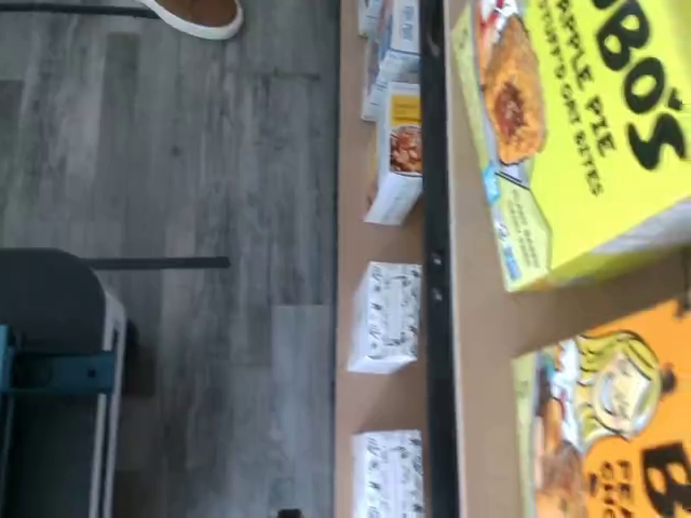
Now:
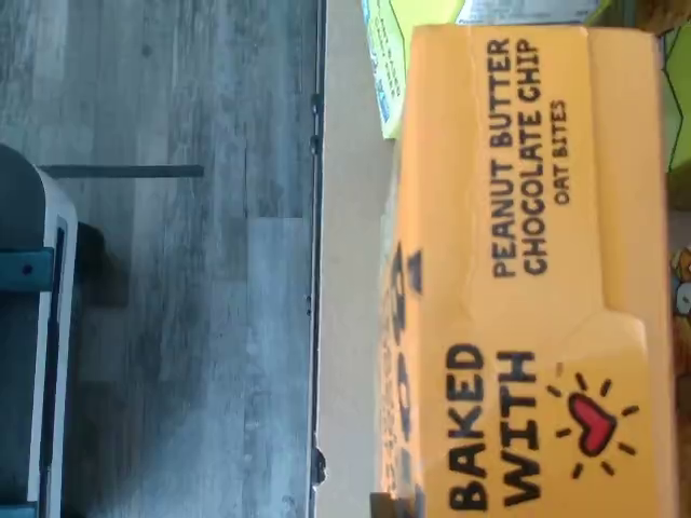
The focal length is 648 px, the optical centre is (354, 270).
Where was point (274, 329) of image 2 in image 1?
[297, 416]
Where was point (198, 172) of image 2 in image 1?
[224, 263]
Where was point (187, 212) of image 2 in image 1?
[213, 301]
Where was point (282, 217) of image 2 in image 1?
[304, 304]
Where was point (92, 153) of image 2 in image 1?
[122, 246]
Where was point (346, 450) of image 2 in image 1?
out of view
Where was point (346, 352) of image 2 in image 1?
[488, 481]
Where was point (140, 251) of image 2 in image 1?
[168, 341]
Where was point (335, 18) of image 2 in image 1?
[459, 191]
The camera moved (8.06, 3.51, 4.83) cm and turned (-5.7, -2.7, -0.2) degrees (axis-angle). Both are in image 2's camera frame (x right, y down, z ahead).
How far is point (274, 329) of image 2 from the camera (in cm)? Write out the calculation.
Same point in image 1: (297, 416)
Lens distortion: small
With the camera's turn undone = (297, 416) rotated by (5.7, 2.7, 0.2) degrees = (328, 349)
Shift in x = 328 - 274 = 54 px
Pixels from centre = 328 - 354 = -26 px
Depth = (focal length * move right - pixels from centre * move ahead) / shift = (648 * 8.06 - (-26) * 4.83) / 54 = (5222.88 - (-125.58)) / 54 = 5348.46 / 54 = 99.0 cm
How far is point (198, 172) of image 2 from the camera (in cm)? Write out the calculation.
Same point in image 1: (224, 263)
Lens distortion: small
With the camera's turn undone = (224, 263) rotated by (5.7, 2.7, 0.2) degrees = (255, 198)
Shift in x = 255 - 198 = 57 px
Pixels from centre = 255 - 354 = -99 px
Depth = (focal length * move right - pixels from centre * move ahead) / shift = (648 * 8.06 - (-99) * 4.83) / 57 = (5222.88 - (-478.17)) / 57 = 5701.05 / 57 = 100.0 cm
